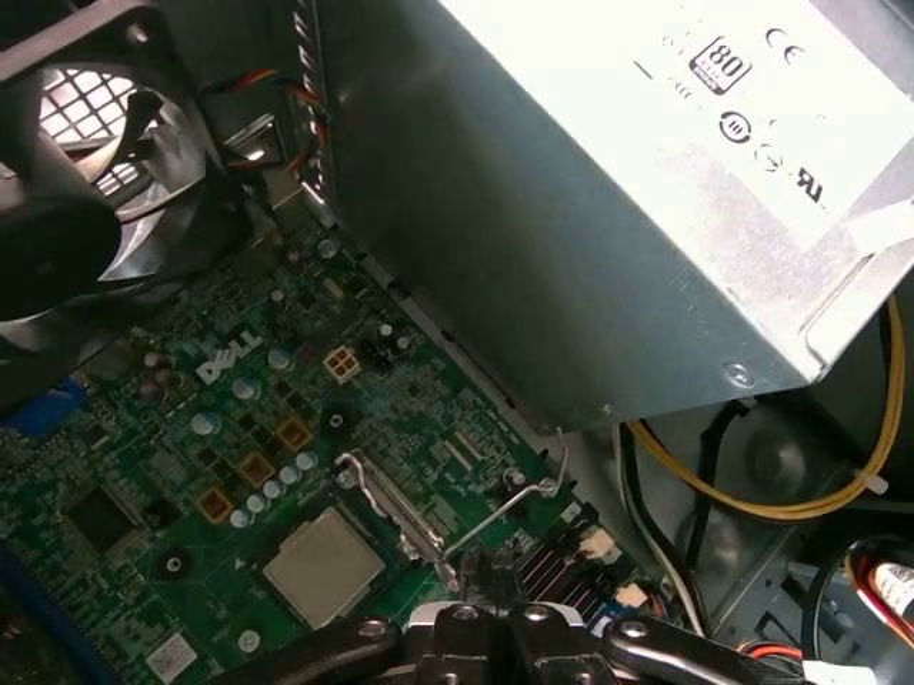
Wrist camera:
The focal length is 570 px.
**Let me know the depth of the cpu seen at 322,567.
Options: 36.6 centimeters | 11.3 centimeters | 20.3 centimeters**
20.3 centimeters

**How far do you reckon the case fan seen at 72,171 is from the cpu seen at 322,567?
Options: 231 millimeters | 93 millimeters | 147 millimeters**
147 millimeters

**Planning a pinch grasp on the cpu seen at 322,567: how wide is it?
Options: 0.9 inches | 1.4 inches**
1.4 inches

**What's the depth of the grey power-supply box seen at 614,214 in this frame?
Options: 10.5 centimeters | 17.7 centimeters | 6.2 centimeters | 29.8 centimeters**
10.5 centimeters

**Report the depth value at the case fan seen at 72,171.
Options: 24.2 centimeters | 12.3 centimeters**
12.3 centimeters

